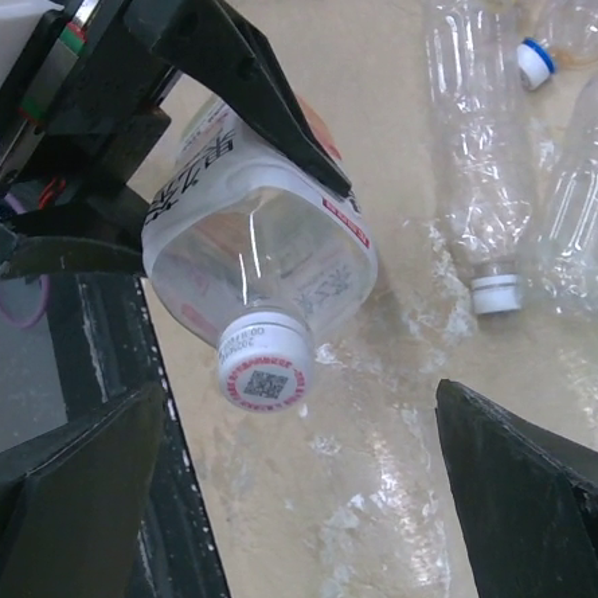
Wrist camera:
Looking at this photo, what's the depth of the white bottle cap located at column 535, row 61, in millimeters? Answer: 349 mm
